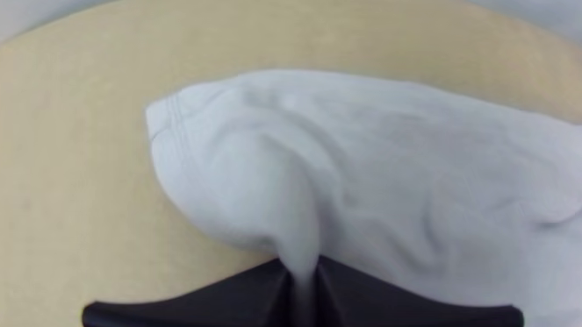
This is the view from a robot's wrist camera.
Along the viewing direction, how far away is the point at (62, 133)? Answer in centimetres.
17.6

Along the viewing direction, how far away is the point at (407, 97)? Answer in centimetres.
16.5

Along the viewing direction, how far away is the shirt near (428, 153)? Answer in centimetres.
15.4

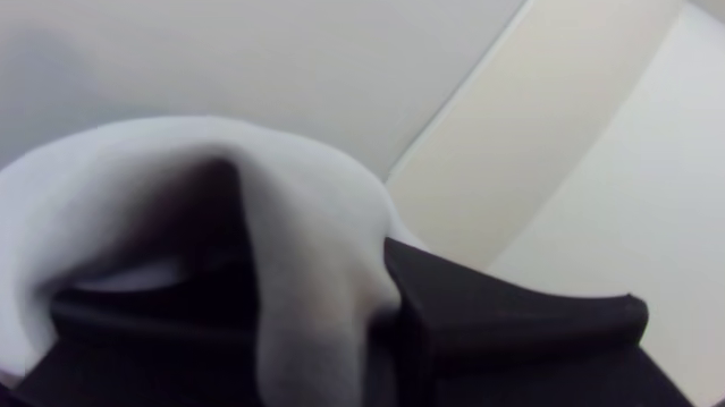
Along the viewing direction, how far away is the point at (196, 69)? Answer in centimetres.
29.1

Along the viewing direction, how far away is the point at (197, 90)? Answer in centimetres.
30.5

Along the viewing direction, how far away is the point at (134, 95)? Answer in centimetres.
27.1

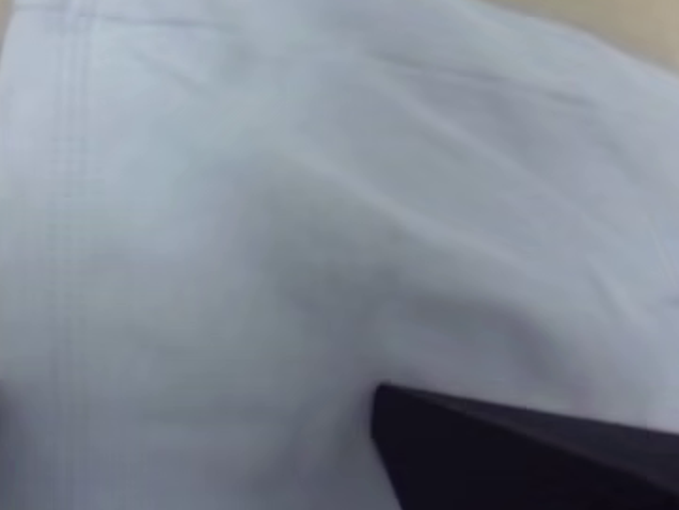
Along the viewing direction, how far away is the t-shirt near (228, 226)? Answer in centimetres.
13.1

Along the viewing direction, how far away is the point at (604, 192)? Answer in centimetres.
17.5

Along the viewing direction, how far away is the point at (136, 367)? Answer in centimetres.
11.9

